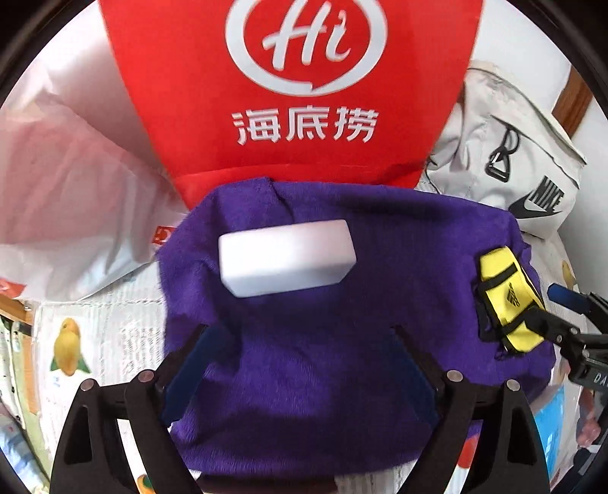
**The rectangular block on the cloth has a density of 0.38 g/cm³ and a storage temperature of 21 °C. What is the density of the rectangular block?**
The block's density is 0.38 g/cm³.

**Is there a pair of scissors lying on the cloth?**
No, there are no scissors on the cloth.

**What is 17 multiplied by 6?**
17 multiplied by 6 is 102.

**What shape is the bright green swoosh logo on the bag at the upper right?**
The swoosh logo on that bag is black, not green, and it is a curved tick shape.

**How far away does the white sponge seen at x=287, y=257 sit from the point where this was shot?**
roughly 13.2 cm

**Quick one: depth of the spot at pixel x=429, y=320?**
roughly 16.9 cm

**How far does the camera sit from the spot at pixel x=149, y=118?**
roughly 10.8 cm

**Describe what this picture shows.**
A gripper's dark jaws are over a purple cloth holding a pale block and a small yellow and black item, with several bags around the cloth.

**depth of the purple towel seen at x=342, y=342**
roughly 16.1 cm

